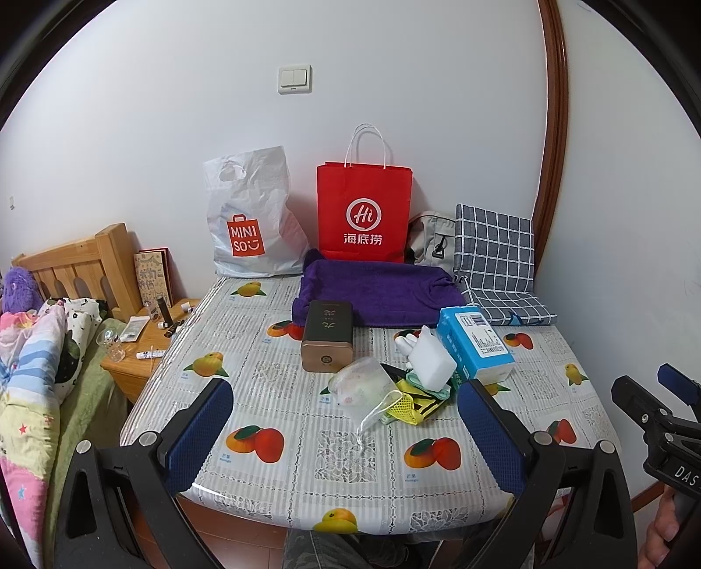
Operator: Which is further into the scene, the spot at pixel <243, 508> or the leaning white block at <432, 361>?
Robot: the leaning white block at <432, 361>
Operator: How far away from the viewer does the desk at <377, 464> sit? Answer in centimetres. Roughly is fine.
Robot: around 31cm
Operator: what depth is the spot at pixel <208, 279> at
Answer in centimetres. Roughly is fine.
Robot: around 86cm
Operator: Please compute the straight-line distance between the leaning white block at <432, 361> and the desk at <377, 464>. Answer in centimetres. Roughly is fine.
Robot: around 16cm
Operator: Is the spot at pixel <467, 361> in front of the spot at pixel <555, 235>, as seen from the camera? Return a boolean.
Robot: true
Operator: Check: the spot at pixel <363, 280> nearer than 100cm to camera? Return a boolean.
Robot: true
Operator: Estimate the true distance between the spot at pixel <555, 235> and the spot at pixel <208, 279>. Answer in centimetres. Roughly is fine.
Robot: around 120cm
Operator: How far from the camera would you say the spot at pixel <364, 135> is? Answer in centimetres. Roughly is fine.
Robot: around 62cm
